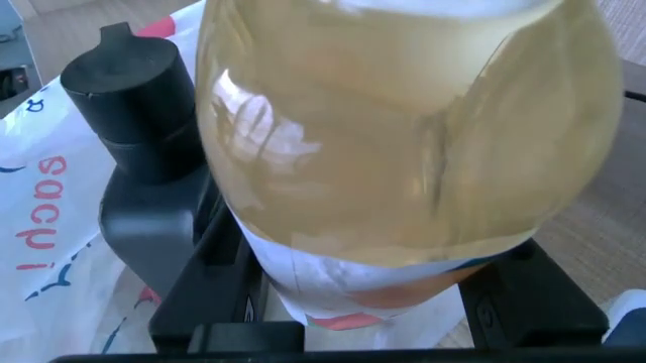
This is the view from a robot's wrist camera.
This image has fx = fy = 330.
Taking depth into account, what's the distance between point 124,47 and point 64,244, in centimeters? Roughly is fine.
approximately 13 cm
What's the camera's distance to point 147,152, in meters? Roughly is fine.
approximately 0.10 m
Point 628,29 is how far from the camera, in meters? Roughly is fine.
approximately 0.32 m
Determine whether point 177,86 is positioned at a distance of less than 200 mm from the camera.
yes
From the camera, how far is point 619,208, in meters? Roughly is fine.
approximately 0.20 m
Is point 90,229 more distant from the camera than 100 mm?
yes
